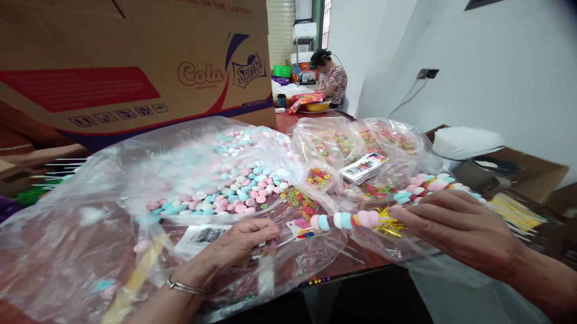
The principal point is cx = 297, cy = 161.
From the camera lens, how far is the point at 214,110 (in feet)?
1.78

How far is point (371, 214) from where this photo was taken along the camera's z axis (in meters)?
0.19

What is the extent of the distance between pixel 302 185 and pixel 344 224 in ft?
0.58

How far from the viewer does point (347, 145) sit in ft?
1.61

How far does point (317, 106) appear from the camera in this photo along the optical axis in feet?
3.43

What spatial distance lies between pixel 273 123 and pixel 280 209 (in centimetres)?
66.9

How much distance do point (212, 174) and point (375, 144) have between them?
550 mm

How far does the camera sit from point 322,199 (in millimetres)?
333

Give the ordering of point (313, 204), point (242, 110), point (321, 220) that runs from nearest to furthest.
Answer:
point (321, 220) → point (313, 204) → point (242, 110)

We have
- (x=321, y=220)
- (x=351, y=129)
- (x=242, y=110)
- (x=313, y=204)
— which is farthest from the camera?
(x=242, y=110)

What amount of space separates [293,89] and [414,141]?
148.7 cm

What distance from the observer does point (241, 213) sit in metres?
0.34

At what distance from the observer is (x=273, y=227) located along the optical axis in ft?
0.75

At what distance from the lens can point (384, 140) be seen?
48.6 cm

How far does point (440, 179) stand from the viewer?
0.35 metres

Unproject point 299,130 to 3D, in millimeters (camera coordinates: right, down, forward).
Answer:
(5, -136, 470)

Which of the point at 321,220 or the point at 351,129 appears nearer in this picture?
the point at 321,220

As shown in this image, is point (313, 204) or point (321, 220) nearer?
point (321, 220)

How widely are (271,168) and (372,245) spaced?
319mm

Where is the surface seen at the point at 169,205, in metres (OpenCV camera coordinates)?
(-0.312, 0.142, 0.345)

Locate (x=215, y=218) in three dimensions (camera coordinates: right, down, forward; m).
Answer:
(-0.188, 0.175, 0.324)

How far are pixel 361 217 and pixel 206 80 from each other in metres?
0.67
